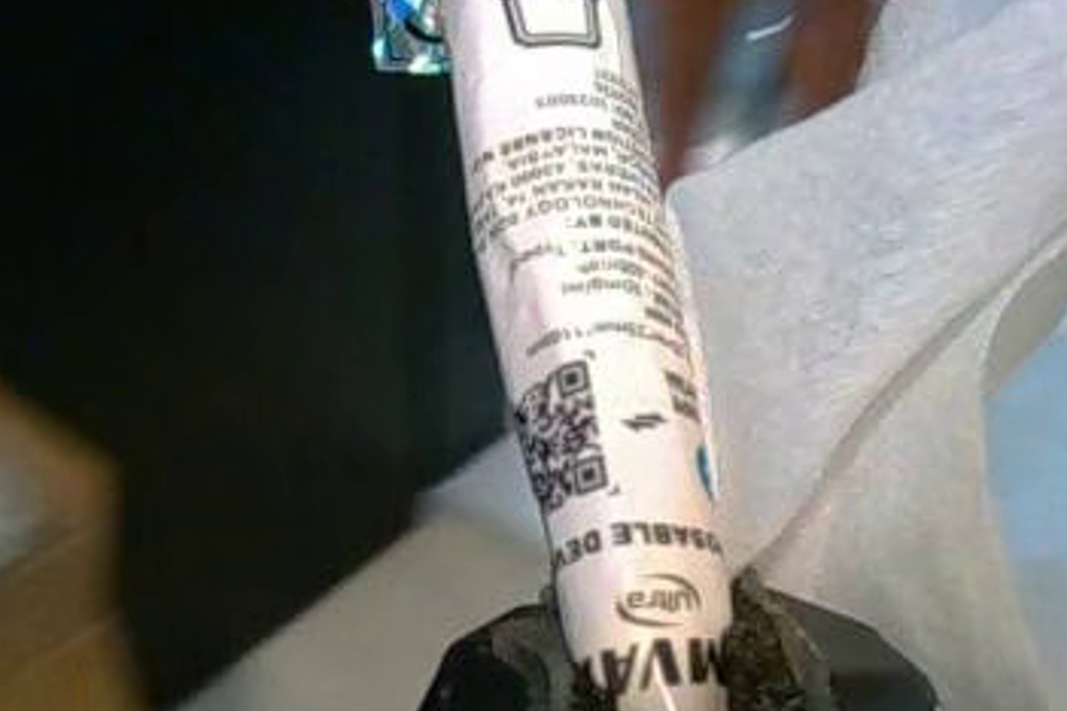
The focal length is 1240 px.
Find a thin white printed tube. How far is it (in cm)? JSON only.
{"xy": [585, 299], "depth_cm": 10.0}
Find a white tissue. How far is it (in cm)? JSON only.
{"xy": [971, 268], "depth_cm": 11.3}
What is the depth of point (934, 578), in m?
0.11
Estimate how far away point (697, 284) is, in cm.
11.8
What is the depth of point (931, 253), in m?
0.11
